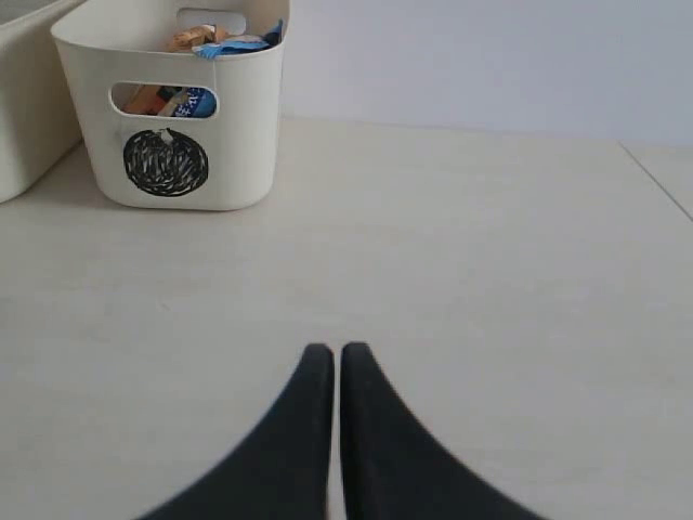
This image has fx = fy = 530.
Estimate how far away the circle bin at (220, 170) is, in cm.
40.7
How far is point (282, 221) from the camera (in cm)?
47.5
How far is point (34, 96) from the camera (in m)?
0.454
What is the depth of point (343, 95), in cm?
64.3
